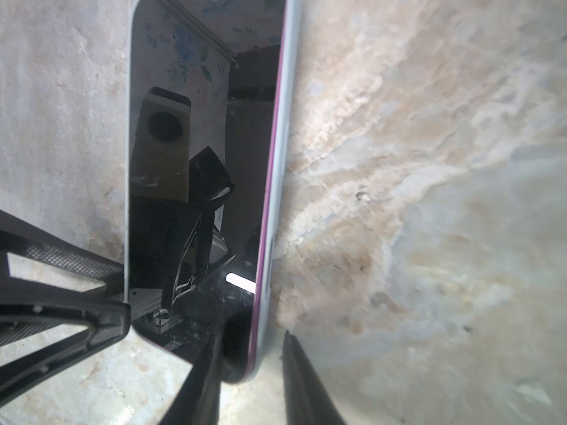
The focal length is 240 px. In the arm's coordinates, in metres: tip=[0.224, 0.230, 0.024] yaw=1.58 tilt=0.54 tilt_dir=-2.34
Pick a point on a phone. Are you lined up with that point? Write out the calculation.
Phone: pixel (212, 56)
Where the gripper would land: (254, 341)
Error right in the image ~ -0.018 m
Error up in the image ~ 0.109 m
Image right, in the arm's axes = (cos(yaw), sin(yaw)) = (cos(1.58), sin(1.58)) = (-0.009, 1.000)
Image up, in the arm's axes = (-sin(yaw), cos(yaw)) = (-1.000, -0.009)
Move = error right * image right + error up * image up = -0.018 * (-0.009, 1.000) + 0.109 * (-1.000, -0.009) = (-0.109, -0.019) m
Goal = tip + move = (0.224, 0.230) + (-0.109, -0.019) = (0.115, 0.211) m
Distance to move = sqrt((-0.109)**2 + (-0.019)**2) = 0.111 m
Lined up (within 0.02 m)? 0.111 >= 0.02, so no
